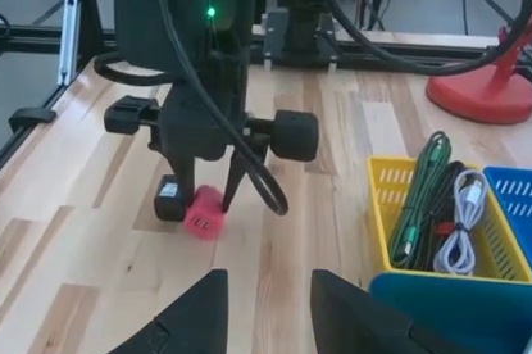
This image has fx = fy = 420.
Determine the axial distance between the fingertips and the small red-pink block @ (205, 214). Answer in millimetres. about 283 mm
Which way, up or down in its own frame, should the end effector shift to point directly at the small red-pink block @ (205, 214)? down
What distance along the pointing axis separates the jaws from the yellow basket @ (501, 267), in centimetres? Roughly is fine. about 21 cm
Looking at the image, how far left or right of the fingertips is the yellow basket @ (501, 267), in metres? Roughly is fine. 0.22 m right
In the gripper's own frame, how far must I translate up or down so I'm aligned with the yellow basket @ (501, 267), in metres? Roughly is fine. 0.11 m down
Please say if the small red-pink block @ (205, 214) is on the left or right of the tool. left
